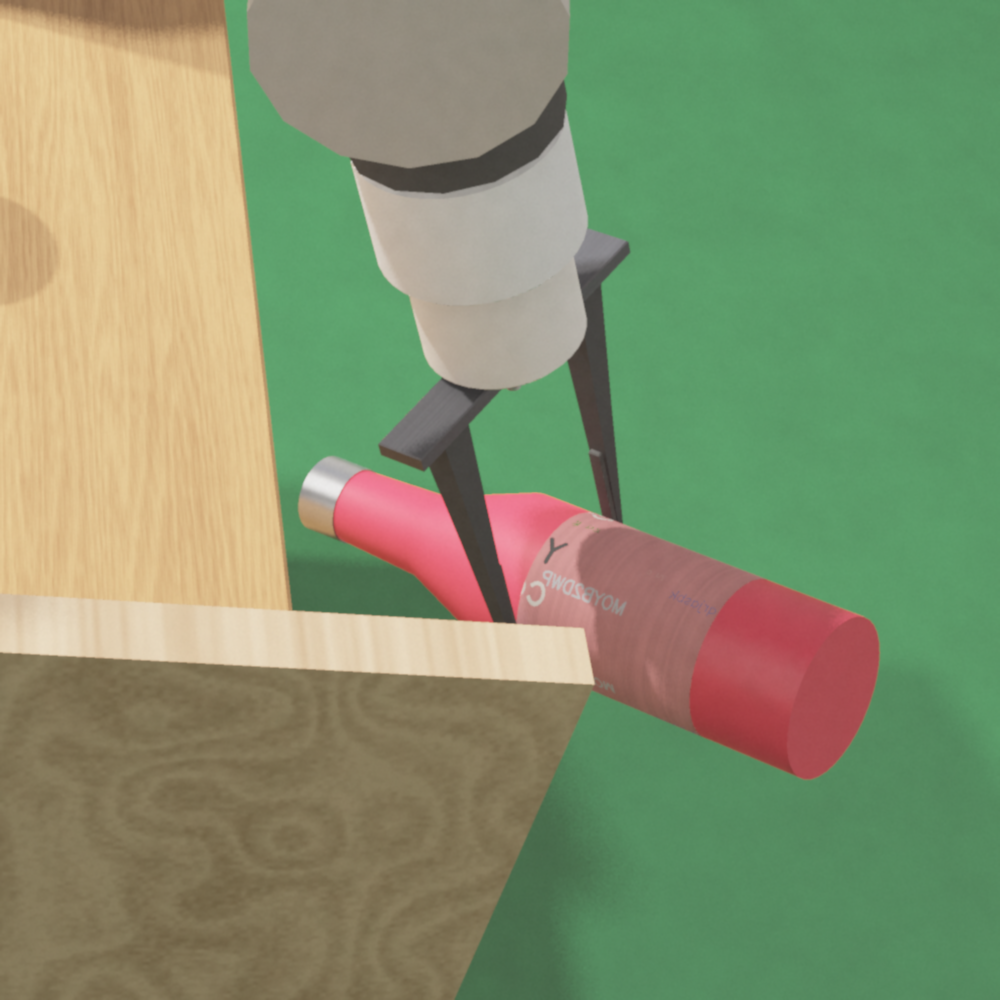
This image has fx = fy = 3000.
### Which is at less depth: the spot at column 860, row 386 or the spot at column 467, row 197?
That's the spot at column 467, row 197.

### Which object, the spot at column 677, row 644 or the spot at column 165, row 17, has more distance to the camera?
The spot at column 165, row 17, I'd say.

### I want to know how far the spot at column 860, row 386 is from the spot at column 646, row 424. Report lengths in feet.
That's roughly 0.6 ft.

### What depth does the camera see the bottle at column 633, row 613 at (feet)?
Depth: 3.4 ft.

